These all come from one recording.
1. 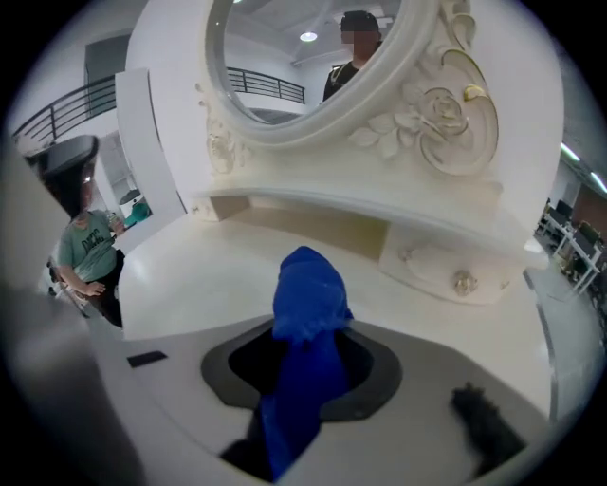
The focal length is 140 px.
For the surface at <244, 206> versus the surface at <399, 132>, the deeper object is the surface at <244, 206>.
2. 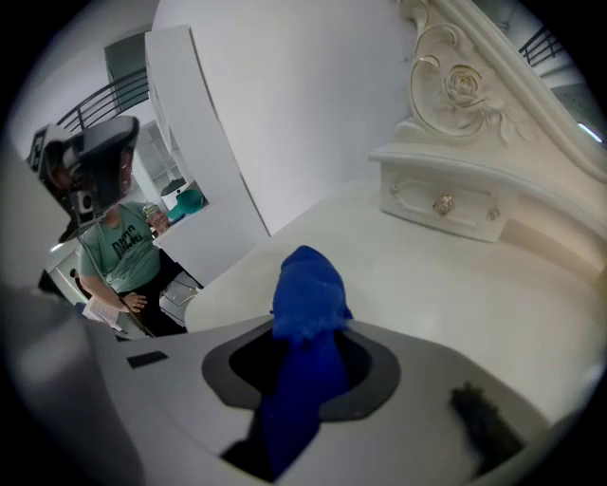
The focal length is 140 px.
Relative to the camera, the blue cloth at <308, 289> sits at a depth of 90 mm.
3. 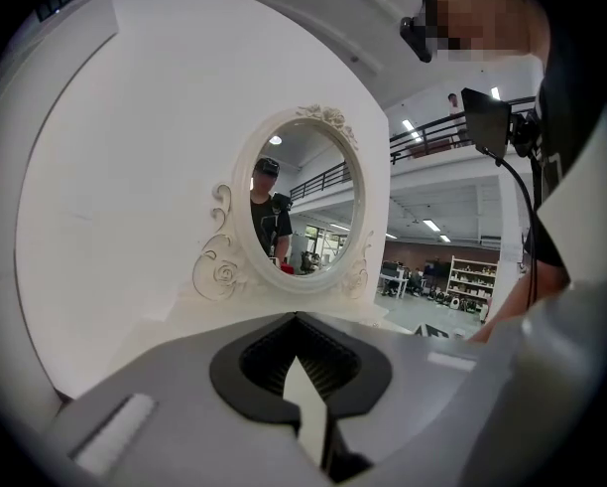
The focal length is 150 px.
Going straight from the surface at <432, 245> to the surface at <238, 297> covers 6532 mm.
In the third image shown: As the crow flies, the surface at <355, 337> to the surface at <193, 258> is 432 mm.
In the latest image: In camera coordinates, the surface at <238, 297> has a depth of 387 mm.
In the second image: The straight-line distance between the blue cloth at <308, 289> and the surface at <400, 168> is 170 mm.
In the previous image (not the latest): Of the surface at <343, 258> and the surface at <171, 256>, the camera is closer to the surface at <343, 258>.
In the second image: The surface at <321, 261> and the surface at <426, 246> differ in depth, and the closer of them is the surface at <321, 261>.
